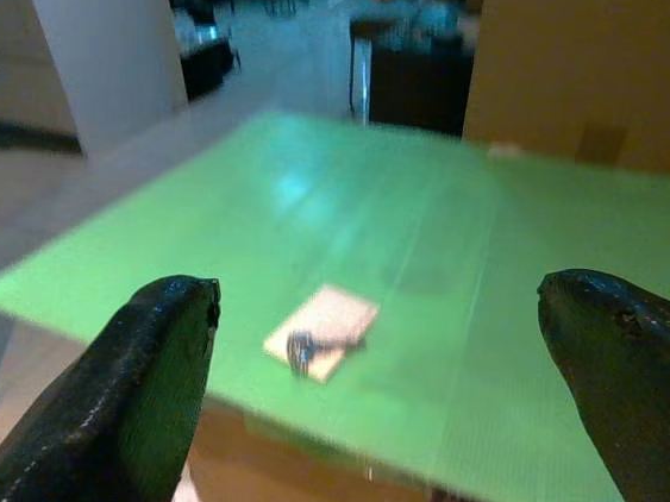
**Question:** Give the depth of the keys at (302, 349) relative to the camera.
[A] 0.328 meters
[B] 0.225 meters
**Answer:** [A]

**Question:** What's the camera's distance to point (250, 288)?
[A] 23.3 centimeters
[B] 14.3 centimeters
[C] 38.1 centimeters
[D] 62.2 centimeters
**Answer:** [C]

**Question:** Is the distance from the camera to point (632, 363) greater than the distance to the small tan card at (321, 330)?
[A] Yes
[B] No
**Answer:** [B]

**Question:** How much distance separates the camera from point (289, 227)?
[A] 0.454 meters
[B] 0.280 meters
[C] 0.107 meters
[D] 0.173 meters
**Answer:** [A]

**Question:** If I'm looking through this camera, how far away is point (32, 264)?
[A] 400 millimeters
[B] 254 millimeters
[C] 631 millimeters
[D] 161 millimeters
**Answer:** [A]

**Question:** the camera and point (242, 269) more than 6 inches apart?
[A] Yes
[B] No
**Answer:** [A]

